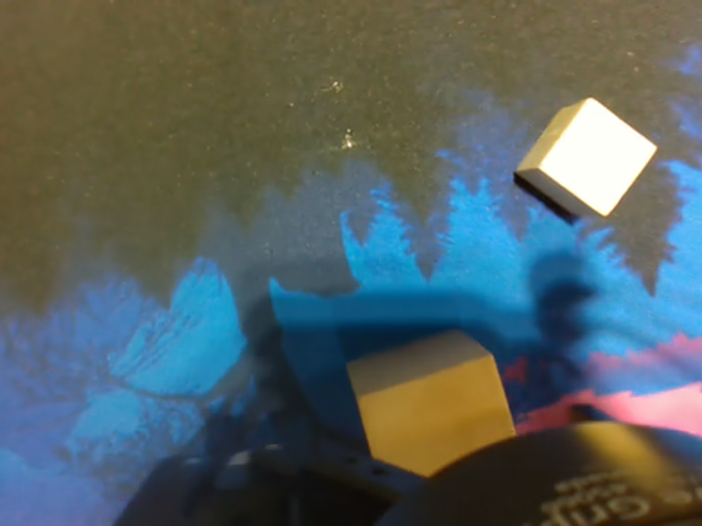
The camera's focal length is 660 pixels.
the depth at the surface at (391, 405)? Answer in a sentence. The distance from the camera to the surface at (391, 405) is 218 millimeters.
Less than 400 millimeters from the camera: is that where the surface at (677, 408) is? yep
What's the camera's distance to the surface at (543, 136)? Answer in a sentence. The camera sees the surface at (543, 136) at a depth of 261 millimeters.
What's the distance from my viewpoint to the surface at (129, 314)? Answer in a sentence. As far as I can tell, the surface at (129, 314) is 260 millimeters from the camera.
Compute the depth of the surface at (487, 320) in camera coordinates. Answer in a sentence. The z-distance from the camera to the surface at (487, 320) is 269 millimeters.
For this image, determine the depth of the surface at (87, 458). Answer in a sentence. The distance between the lens and the surface at (87, 458) is 262 millimeters.
